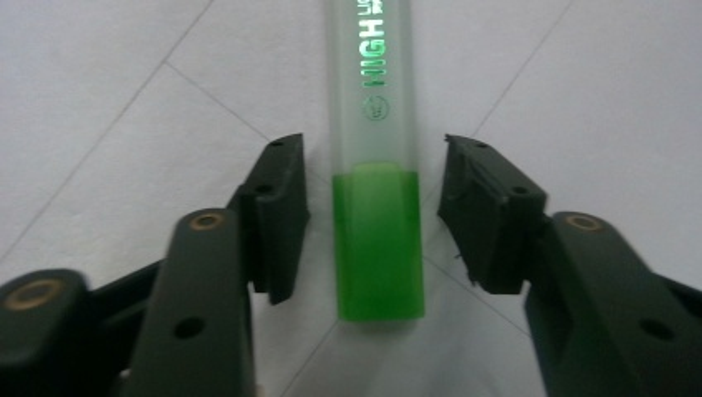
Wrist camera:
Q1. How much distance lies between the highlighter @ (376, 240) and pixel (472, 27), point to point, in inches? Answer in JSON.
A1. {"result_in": 2.9}

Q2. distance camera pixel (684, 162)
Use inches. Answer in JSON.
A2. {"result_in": 4.3}

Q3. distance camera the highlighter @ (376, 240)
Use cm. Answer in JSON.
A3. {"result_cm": 9.6}

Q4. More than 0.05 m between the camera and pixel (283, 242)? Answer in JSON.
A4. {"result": true}

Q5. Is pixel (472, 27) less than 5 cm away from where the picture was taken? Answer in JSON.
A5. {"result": false}

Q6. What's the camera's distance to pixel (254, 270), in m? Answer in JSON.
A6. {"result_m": 0.080}

